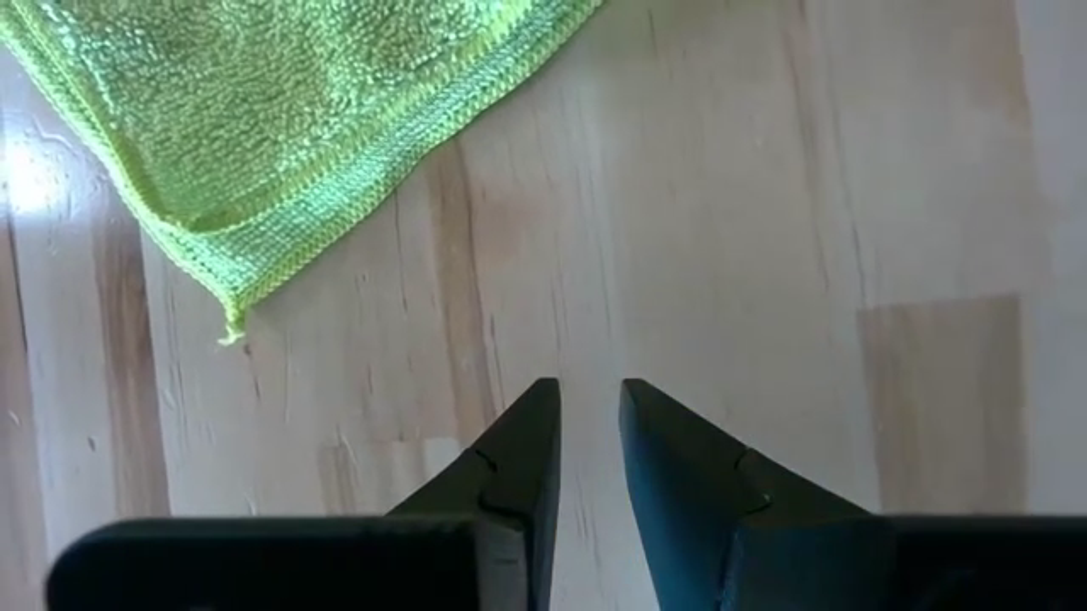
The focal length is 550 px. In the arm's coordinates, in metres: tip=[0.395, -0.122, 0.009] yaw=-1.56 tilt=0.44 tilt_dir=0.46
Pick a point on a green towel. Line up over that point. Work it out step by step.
Green towel: pixel (259, 109)
Going straight down, the gripper lands at: (607, 396)
Offset right in the image ≈ -0.087 m
Offset up in the image ≈ 0.073 m
Image right, in the arm's axes = (cos(yaw), sin(yaw)) = (cos(-1.56), sin(-1.56)) = (0.011, -1.000)
Image up, in the arm's axes = (-sin(yaw), cos(yaw)) = (1.000, 0.011)
Move = offset right × image right + offset up × image up = -0.087 × (0.011, -1.000) + 0.073 × (1.000, 0.011) = (0.072, 0.088) m
New position = tip + move = (0.395, -0.122) + (0.072, 0.088) = (0.467, -0.034) m
Distance to move = √(0.072² + 0.088²) = 0.114 m
Lined up before the move (within 0.02 m)? 0.114 ≥ 0.02, so no
